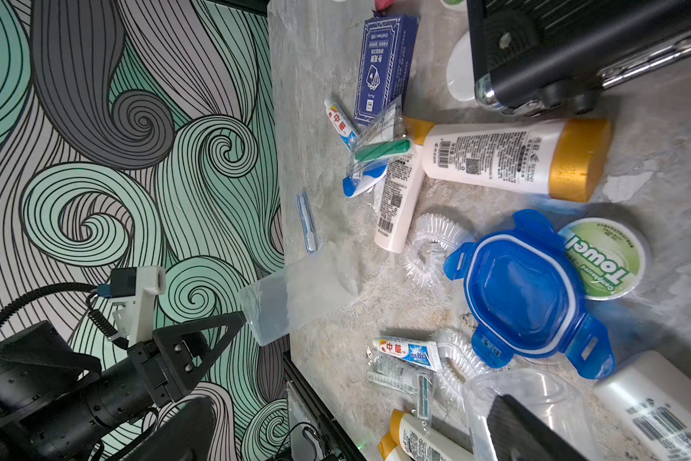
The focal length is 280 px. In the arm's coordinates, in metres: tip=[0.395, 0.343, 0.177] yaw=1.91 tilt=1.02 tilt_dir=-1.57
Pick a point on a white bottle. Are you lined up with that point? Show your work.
White bottle: at (676, 419)
Going straight down, the gripper lands at: (560, 310)
Error right in the picture ≈ 0.055 m
Error up in the picture ≈ -0.032 m
Picture right, in the arm's axes = (cos(yaw), sin(yaw)) = (cos(1.91), sin(1.91)) = (-0.333, 0.943)
Picture up, in the arm's axes = (-sin(yaw), cos(yaw)) = (-0.943, -0.333)
Move = error right × picture right + error up × picture up = 0.055 × (-0.333, 0.943) + (-0.032) × (-0.943, -0.333) = (0.012, 0.063) m
New position = tip + move = (0.395, 0.343) + (0.012, 0.063) = (0.407, 0.406) m
Distance to move = √(0.012² + 0.063²) = 0.064 m
Lined up (within 0.02 m)? 0.064 ≥ 0.02, so no
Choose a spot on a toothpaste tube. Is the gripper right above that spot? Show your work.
Toothpaste tube: at (418, 352)
Going straight down, the gripper lands at: (560, 310)
Error right in the picture ≈ -0.118 m
Error up in the picture ≈ -0.081 m
Picture right, in the arm's axes = (cos(yaw), sin(yaw)) = (cos(1.91), sin(1.91)) = (-0.333, 0.943)
Picture up, in the arm's axes = (-sin(yaw), cos(yaw)) = (-0.943, -0.333)
Move = error right × picture right + error up × picture up = -0.118 × (-0.333, 0.943) + (-0.081) × (-0.943, -0.333) = (0.116, -0.084) m
New position = tip + move = (0.395, 0.343) + (0.116, -0.084) = (0.511, 0.259) m
Distance to move = √(0.116² + (-0.084)²) = 0.143 m
Lined up (within 0.02 m)? 0.143 ≥ 0.02, so no
